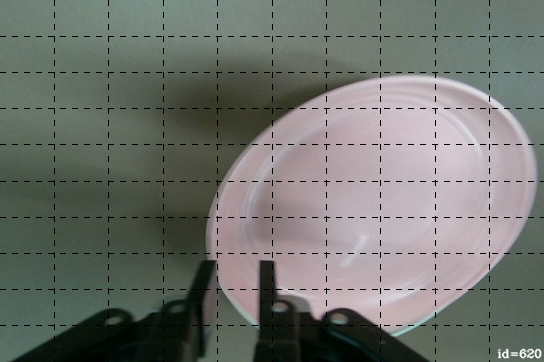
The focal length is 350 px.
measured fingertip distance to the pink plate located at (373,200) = 11.6 centimeters
